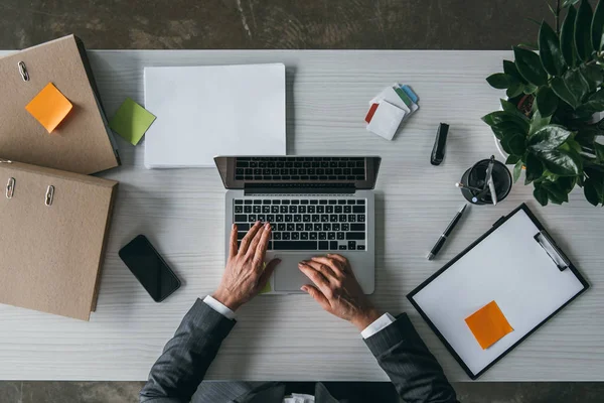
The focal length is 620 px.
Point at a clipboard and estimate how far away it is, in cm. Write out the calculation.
Location: (501, 282)
Endpoints: (437, 334), (556, 246)
Apparent size = sqrt((556 - 437)^2 + (334 - 246)^2) = 148 px
Actual size: about 31.8 cm
Distance from the camera = focal length * actual size / apparent size = 620 * 31.8 / 148 = 133.2 cm
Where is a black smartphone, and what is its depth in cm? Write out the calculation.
Location: (149, 268)
Endpoints: (130, 242), (170, 294)
Apparent size = sqrt((170 - 130)^2 + (294 - 242)^2) = 66 px
Actual size: about 14.4 cm
Distance from the camera = focal length * actual size / apparent size = 620 * 14.4 / 66 = 135.3 cm
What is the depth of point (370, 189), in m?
1.33
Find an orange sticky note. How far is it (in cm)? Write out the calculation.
Location: (49, 107)
Endpoints: (47, 131), (51, 83)
Apparent size = sqrt((51 - 47)^2 + (131 - 83)^2) = 48 px
Actual size: about 10.3 cm
Distance from the camera = focal length * actual size / apparent size = 620 * 10.3 / 48 = 133.0 cm
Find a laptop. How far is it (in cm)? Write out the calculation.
Location: (305, 211)
Endpoints: (220, 176), (373, 237)
Apparent size = sqrt((373 - 220)^2 + (237 - 176)^2) = 165 px
Actual size: about 35.4 cm
Distance from the camera = focal length * actual size / apparent size = 620 * 35.4 / 165 = 133.0 cm
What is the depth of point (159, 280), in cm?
134.3
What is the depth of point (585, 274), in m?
1.34
